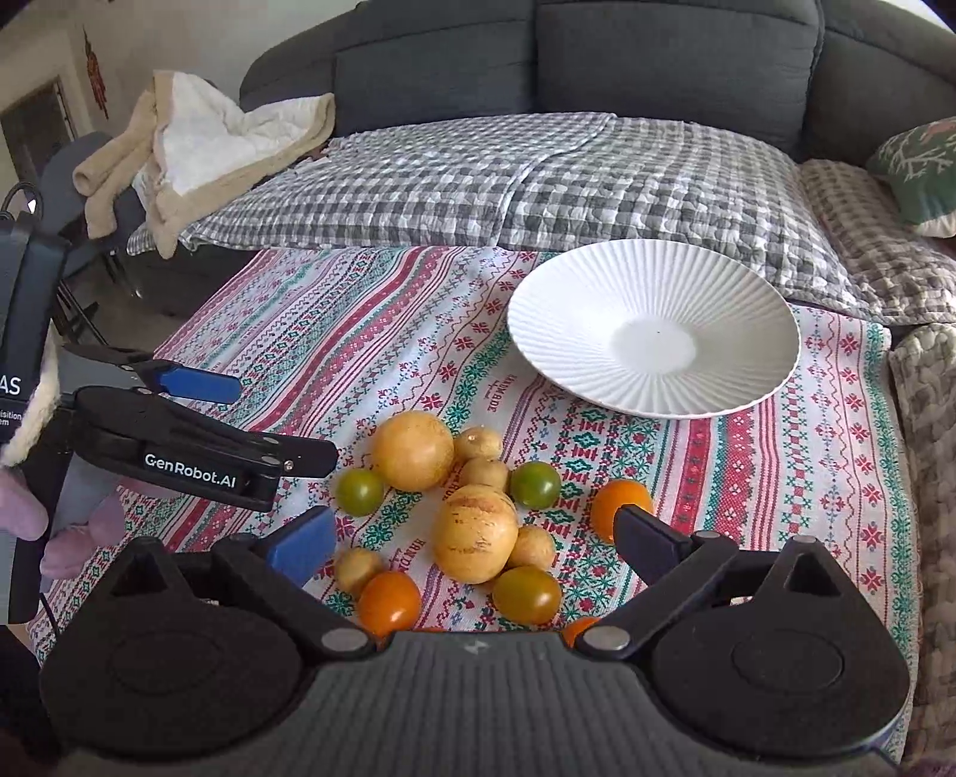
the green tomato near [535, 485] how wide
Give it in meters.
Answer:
0.028 metres
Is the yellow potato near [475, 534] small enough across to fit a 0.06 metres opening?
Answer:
yep
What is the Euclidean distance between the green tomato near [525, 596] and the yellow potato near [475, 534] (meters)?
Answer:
0.037 metres
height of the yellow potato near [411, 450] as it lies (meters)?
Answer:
0.031 metres
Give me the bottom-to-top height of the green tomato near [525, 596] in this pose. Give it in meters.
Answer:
0.021 metres
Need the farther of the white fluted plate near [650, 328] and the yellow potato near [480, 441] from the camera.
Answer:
the white fluted plate
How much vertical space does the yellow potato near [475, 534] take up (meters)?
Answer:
0.043 metres
